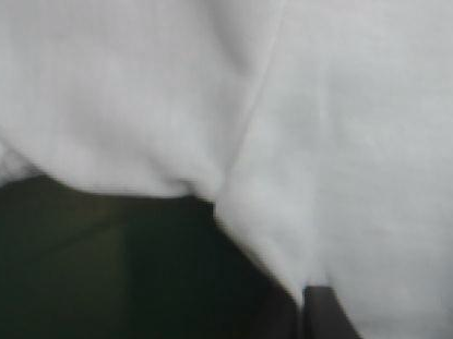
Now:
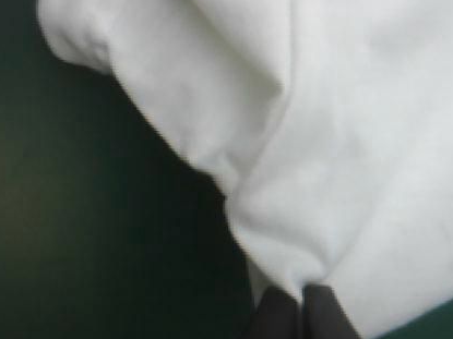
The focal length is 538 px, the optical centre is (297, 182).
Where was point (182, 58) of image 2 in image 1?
out of view
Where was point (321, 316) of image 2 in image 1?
on the gripper
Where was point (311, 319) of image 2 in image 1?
on the gripper
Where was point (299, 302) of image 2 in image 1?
on the gripper
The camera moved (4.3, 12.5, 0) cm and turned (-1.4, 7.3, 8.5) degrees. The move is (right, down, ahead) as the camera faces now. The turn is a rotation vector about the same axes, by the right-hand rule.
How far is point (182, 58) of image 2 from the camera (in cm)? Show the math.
Same point in image 1: out of view, so can't triangulate
Depth ~ 12.0 cm
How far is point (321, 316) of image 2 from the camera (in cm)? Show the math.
Same point in image 1: it moves with the camera, so can't triangulate
Depth ~ 9.9 cm
